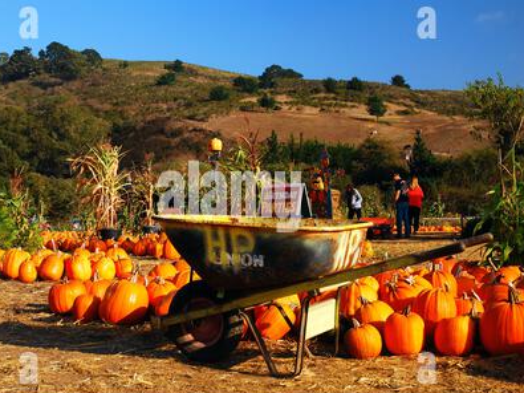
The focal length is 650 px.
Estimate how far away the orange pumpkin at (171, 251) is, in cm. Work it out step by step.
Edges: (165, 241), (178, 259)
Actual span ~ 34.2 cm
Span in the image = sqrt((178 - 165)**2 + (259 - 241)**2) = 22 px
Distance = focal length * actual span / span in the image = 650 * 34.2 / 22 = 1010.5 cm
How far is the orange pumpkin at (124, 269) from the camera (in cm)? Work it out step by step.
Edges: (124, 258), (124, 278)
Actual span ~ 22.8 cm
Span in the image = 278 - 258 = 20 px
Distance = focal length * actual span / span in the image = 650 * 22.8 / 20 = 741.0 cm
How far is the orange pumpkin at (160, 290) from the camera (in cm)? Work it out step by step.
Edges: (149, 304), (176, 286)
Actual span ~ 25.4 cm
Span in the image = sqrt((176 - 149)**2 + (304 - 286)**2) = 32 px
Distance = focal length * actual span / span in the image = 650 * 25.4 / 32 = 515.9 cm
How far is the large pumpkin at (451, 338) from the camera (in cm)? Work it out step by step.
Edges: (433, 335), (474, 335)
Actual span ~ 24.7 cm
Span in the image = 474 - 433 = 41 px
Distance = focal length * actual span / span in the image = 650 * 24.7 / 41 = 391.6 cm
